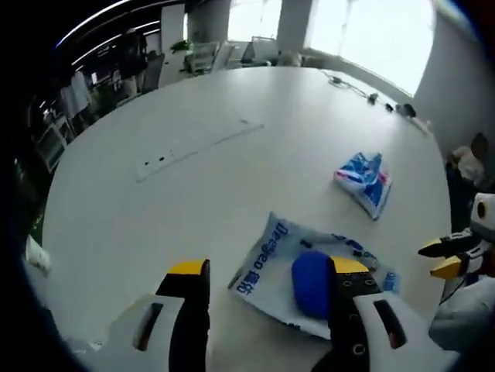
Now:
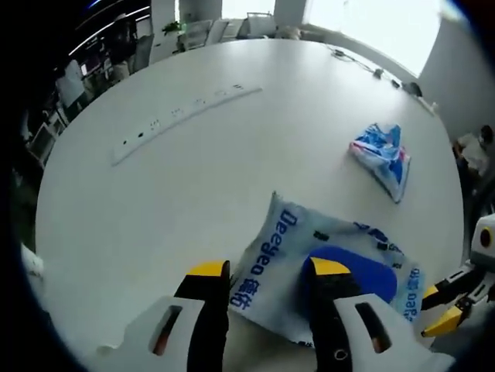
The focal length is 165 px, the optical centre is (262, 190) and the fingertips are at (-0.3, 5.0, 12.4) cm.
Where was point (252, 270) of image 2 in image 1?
[254, 265]
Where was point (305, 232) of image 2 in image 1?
[294, 240]
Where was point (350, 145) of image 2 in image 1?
[334, 174]
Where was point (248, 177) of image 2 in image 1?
[249, 198]
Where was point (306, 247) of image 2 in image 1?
[294, 252]
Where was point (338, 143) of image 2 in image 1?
[325, 172]
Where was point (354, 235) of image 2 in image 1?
[333, 244]
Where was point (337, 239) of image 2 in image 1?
[319, 247]
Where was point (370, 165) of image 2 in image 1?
[351, 190]
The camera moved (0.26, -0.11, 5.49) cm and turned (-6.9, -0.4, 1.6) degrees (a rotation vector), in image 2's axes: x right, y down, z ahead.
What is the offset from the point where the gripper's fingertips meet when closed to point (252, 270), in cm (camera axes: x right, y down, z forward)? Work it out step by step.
In image 1: (254, 265)
Lens distortion: small
With the camera's turn undone = (254, 265) rotated by (6.9, 0.4, -1.6) degrees = (257, 242)
Shift in y = 242 - 270 = -28 px
Pixels from centre = 242 - 190 = 52 px
Depth = (focal length * move down - pixels from centre * move ahead) / shift = (165 * (-0.11) - 52 * 5.49) / (-28) = (-18.15 - 285.48) / (-28) = -303.63 / (-28) = 10.8 cm
Right of the camera ~ -0.8 cm
Down from the camera ~ 5.7 cm
From the fingertips = (right, down, depth) - fingertips = (-0.8, 5.7, 10.8) - (-0.3, 5.0, 12.4) = (-0.5, 0.7, -1.6) cm
Is that point where the fingertips would close? yes
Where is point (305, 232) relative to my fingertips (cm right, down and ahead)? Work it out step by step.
In image 1: (294, 240)
Lens distortion: too large to triangulate
Depth by eye ~ 13.4 cm
Right of the camera ~ 3.7 cm
Down from the camera ~ 3.5 cm
From the fingertips = (right, down, depth) - fingertips = (3.7, 3.5, 13.4) - (-0.3, 5.0, 12.4) = (4.0, -1.5, 1.0) cm
Is that point where the fingertips would close? maybe
